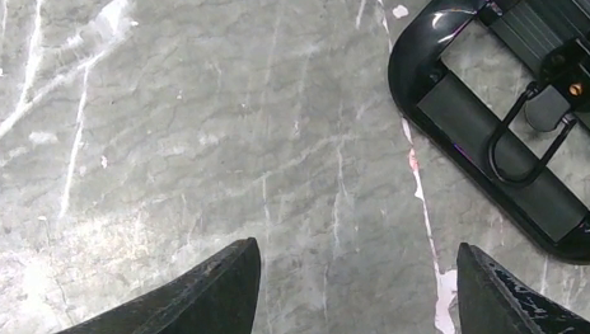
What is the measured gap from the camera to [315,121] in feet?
0.780

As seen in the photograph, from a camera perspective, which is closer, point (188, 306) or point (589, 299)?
point (188, 306)

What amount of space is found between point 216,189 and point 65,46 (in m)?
0.080

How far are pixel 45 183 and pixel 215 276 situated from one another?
0.130m

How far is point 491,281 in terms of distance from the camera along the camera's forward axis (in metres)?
0.106

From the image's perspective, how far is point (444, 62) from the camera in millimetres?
251

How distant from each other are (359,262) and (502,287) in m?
0.130

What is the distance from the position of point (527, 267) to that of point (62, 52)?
21.5 centimetres

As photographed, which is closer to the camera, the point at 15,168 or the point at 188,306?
the point at 188,306

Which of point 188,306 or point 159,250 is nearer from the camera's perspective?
point 188,306

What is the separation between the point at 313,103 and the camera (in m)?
0.239

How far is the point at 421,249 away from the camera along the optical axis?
234 millimetres

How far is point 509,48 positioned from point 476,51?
18 mm

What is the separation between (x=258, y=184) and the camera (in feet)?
0.754

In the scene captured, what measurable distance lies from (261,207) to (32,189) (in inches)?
3.30

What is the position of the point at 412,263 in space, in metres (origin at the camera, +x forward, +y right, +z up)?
(0.232, 0.051, -0.042)

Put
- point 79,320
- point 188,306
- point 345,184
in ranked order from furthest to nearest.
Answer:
1. point 345,184
2. point 79,320
3. point 188,306

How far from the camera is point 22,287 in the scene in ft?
0.697

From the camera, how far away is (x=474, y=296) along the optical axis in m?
0.114

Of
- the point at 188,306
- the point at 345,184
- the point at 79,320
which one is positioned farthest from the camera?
the point at 345,184

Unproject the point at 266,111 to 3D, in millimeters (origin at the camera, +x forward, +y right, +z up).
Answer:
(236, -11, 23)

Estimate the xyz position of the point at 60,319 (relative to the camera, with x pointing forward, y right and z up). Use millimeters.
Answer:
(212, -84, -56)

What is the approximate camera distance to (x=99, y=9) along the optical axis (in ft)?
0.769
